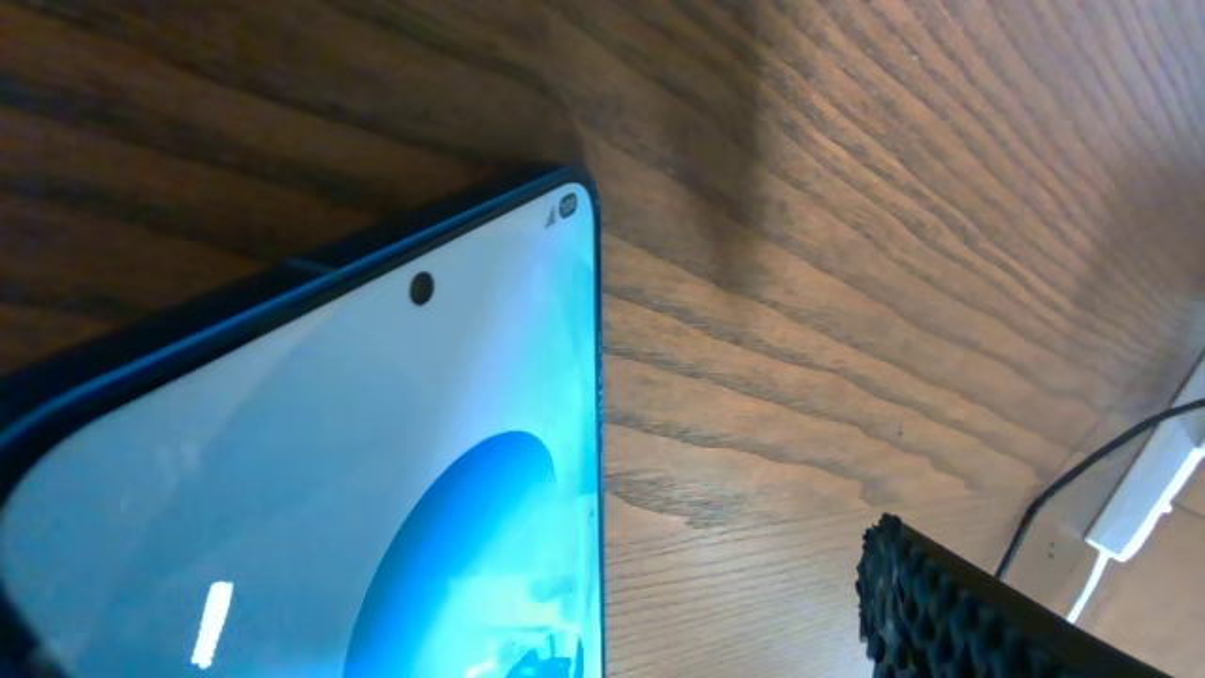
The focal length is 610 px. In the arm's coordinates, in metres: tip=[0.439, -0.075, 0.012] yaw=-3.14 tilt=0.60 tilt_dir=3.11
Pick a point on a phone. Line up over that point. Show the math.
Phone: at (304, 462)
Going straight down, the gripper lands at: (563, 513)
Error right in the image ≈ -0.036 m
Error up in the image ≈ 0.030 m
Image right, in the arm's axes = (cos(yaw), sin(yaw)) = (cos(-3.14), sin(-3.14)) = (-1.000, -0.002)
Image up, in the arm's axes = (-sin(yaw), cos(yaw)) = (0.002, -1.000)
Move = error right × image right + error up × image up = -0.036 × (-1.000, -0.002) + 0.030 × (0.002, -1.000) = (0.036, -0.030) m
New position = tip + move = (0.439, -0.075) + (0.036, -0.030) = (0.475, -0.105) m
Length of the move = √(0.036² + (-0.030)²) = 0.047 m
Lined up to begin with (within 0.02 m)? 0.047 ≥ 0.02, so no
